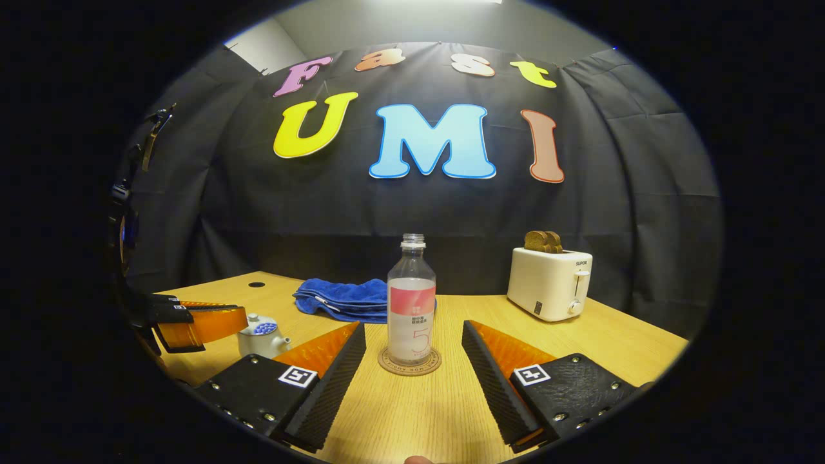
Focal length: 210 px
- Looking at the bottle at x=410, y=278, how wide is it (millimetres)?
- 55 mm
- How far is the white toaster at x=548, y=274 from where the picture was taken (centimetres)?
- 35 cm, roughly.
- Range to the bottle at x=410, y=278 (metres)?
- Its depth is about 0.23 m.
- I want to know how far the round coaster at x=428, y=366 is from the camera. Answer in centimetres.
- 24 cm or so.
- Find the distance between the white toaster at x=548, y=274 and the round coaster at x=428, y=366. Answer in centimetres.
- They're about 30 cm apart.
